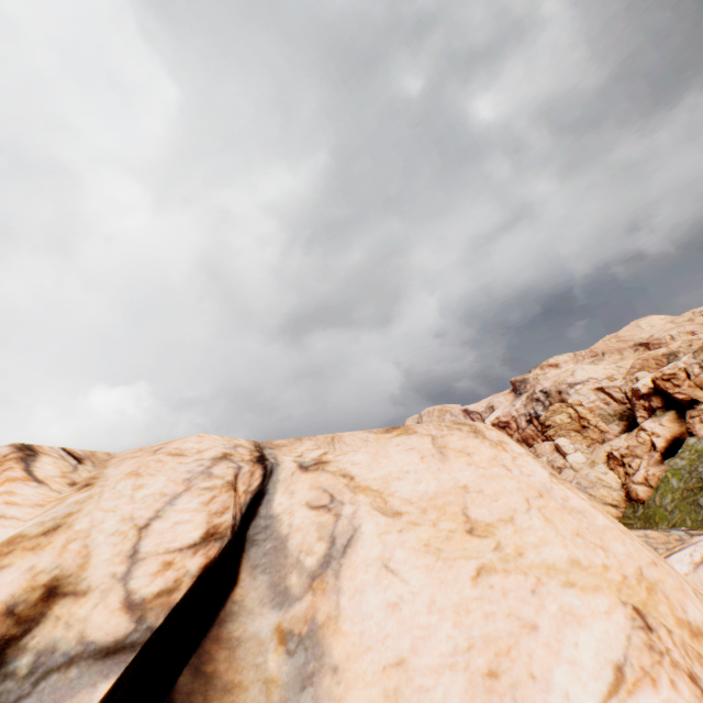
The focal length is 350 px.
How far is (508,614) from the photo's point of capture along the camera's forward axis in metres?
5.07

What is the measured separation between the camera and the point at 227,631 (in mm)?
4688

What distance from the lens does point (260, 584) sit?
524 cm

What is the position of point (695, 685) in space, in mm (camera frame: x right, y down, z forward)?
(4466, 4338, 4559)

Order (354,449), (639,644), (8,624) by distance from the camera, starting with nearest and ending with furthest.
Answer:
(8,624) < (639,644) < (354,449)

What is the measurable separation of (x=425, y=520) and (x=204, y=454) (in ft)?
13.7

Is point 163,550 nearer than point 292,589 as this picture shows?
Yes

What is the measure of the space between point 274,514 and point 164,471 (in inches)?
78.9

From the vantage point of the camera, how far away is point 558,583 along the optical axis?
554 centimetres

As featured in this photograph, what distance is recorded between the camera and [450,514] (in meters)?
6.55

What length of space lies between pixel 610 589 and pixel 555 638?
144cm

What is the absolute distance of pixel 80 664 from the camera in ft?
11.0

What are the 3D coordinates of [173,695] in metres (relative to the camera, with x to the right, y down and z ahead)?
(-2.03, 3.91, 3.99)

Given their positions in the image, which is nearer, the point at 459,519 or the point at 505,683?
the point at 505,683

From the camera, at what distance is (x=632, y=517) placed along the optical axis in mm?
32125

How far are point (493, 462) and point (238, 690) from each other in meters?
6.47

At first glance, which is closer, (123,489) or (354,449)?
(123,489)

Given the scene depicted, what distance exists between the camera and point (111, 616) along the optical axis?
12.3 ft

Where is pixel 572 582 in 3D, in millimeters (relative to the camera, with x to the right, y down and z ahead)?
(3508, 3664, 5570)

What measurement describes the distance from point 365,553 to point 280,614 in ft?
5.00

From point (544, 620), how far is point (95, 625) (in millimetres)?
5691

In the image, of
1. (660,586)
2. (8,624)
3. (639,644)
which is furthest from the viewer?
(660,586)

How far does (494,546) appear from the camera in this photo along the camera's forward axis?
603 cm
